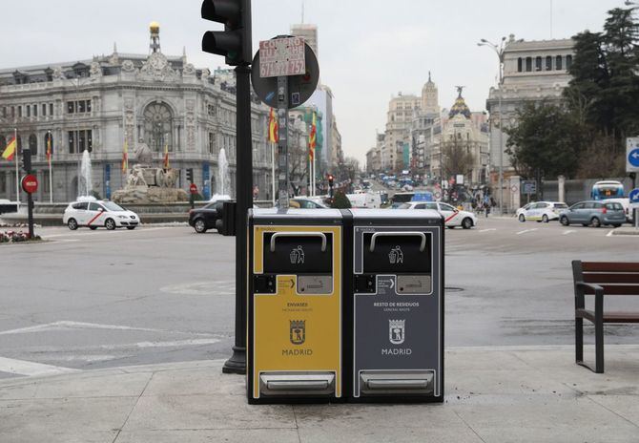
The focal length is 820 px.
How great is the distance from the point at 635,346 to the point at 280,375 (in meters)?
4.66

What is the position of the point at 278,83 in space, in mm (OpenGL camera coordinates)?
(-372, 1264, -7512)

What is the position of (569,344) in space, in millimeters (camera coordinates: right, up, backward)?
(2905, -1422, -9500)

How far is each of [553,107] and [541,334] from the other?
2730 inches

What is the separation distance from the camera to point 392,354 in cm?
631

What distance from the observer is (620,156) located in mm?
73438

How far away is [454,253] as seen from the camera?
25.1 metres

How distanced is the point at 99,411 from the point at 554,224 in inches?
1806

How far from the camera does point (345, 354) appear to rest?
6.30 metres

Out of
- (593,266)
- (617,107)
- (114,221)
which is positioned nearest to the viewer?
(593,266)

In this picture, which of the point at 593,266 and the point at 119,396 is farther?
the point at 593,266

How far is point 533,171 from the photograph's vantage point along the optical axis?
79.5m

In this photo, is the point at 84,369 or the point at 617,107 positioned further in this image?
the point at 617,107

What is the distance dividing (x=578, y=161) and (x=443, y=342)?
245ft

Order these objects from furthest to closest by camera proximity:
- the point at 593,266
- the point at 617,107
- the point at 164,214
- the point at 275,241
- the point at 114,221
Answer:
the point at 617,107 → the point at 164,214 → the point at 114,221 → the point at 593,266 → the point at 275,241

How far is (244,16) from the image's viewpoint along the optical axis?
7680mm

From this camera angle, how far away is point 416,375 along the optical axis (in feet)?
20.7

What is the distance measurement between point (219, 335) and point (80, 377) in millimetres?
3113

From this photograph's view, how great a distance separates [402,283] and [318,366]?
91 centimetres

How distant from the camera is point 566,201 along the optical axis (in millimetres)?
73938

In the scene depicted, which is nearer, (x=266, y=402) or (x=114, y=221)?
(x=266, y=402)

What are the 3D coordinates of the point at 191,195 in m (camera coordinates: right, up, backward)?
(-8.74, 1.79, -55.81)

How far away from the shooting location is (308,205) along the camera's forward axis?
130ft
